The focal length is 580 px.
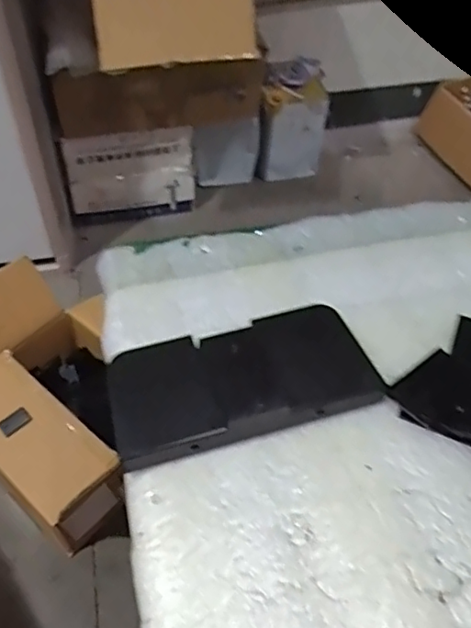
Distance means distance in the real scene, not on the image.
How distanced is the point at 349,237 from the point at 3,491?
970mm

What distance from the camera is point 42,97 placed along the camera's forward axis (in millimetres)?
1291

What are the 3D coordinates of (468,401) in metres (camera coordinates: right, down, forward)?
(0.143, 0.054, 0.372)

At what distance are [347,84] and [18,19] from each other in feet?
3.376

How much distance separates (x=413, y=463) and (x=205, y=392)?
130mm

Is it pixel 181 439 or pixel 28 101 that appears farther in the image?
pixel 28 101

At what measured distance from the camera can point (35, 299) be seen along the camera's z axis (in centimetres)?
119.0

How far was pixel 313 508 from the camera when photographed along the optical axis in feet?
1.089

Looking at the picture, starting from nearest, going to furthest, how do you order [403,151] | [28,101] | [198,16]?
1. [198,16]
2. [28,101]
3. [403,151]

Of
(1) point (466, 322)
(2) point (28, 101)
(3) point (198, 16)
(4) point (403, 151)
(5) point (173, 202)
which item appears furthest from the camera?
(4) point (403, 151)

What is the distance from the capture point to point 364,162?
1.845 metres

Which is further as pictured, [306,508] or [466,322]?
[466,322]

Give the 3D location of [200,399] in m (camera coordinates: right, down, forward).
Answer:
(-0.021, 0.052, 0.345)

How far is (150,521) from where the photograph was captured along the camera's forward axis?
1.060 feet

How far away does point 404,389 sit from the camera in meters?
0.374

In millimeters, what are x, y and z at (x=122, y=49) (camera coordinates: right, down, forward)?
(-219, -511, 1104)

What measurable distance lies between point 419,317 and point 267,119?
1.298 meters

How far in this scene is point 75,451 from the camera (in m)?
1.062

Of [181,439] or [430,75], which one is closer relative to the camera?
[181,439]

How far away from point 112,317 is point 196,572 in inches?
7.45

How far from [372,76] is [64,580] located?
5.163 ft

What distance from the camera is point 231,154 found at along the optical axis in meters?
1.707

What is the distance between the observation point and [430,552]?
1.053 feet
